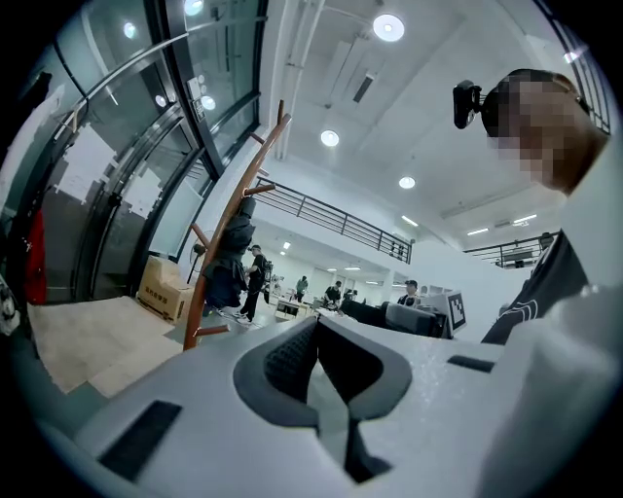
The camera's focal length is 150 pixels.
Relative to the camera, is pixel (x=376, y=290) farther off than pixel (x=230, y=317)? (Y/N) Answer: Y
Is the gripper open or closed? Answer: Slightly open.
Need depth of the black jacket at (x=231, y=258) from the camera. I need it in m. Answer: 0.31 m
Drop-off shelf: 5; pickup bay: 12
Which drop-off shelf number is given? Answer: Shelf 5.
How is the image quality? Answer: It is a bit soft, with fisheye distortion and dark corners.
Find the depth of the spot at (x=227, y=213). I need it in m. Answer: 0.34 m
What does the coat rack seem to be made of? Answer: It seems to be made of brown wood.
